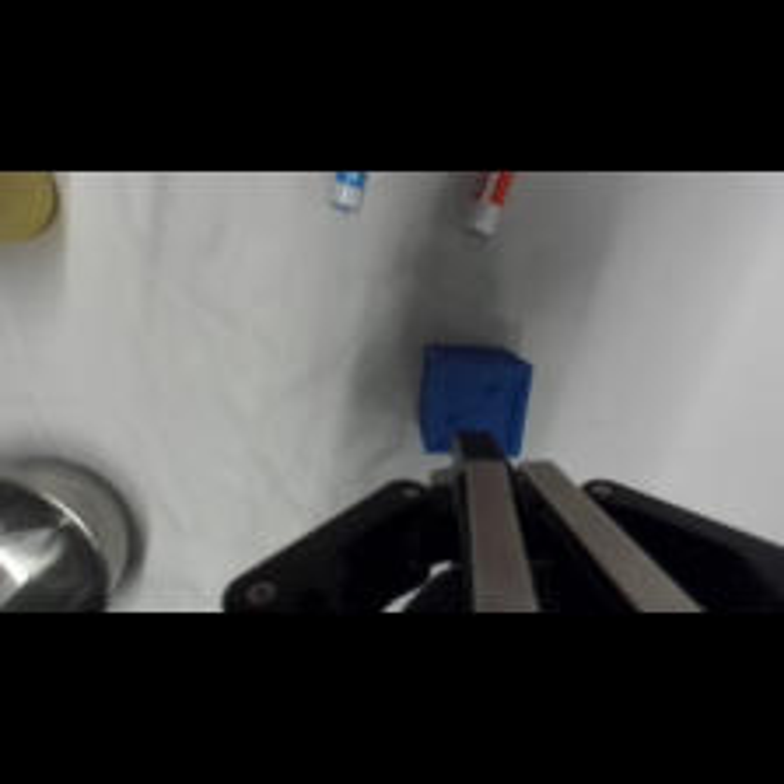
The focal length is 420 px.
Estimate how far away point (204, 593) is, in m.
0.32
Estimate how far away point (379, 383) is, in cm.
28.1
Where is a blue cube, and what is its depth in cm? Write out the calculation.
Location: (474, 393)
Edge pixels: (422, 398), (527, 404)
Size in the image = √((527 - 422)² + (404 - 398)²) = 105 px
Actual size ≈ 5.9 cm
Distance from the camera = focal length × actual size / size in the image = 420 × 5.9 / 105 = 23.6 cm
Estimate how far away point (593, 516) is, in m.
0.09
